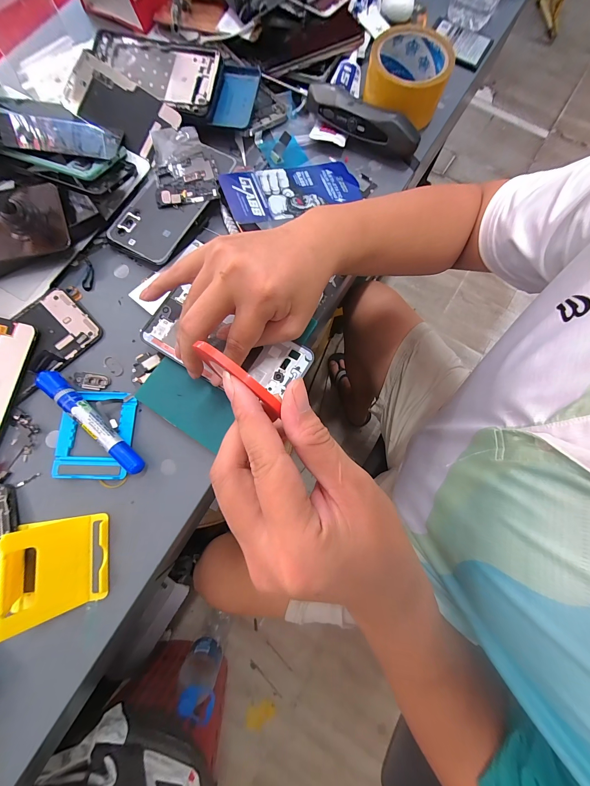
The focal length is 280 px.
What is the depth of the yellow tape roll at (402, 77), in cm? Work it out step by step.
Opposite edges: (425, 26), (388, 110)
True span ≈ 11.3 cm
Apparent span = √((425 − 388)² + (110 − 26)²) = 92 px
Distance from the camera = focal length × true span ÷ apparent span = 280 × 11.3 ÷ 92 = 34.4 cm
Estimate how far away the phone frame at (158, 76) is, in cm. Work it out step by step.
Opposite edges: (91, 50), (219, 75)
True span ≈ 15.5 cm
Apparent span = √((219 − 91)² + (75 − 50)²) = 130 px
Distance from the camera = focal length × true span ÷ apparent span = 280 × 15.5 ÷ 130 = 33.4 cm
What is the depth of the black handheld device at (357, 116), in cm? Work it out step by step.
Opposite edges: (307, 96), (418, 146)
True span ≈ 14.7 cm
Apparent span = √((418 − 307)² + (146 − 96)²) = 122 px
Distance from the camera = focal length × true span ÷ apparent span = 280 × 14.7 ÷ 122 = 33.7 cm
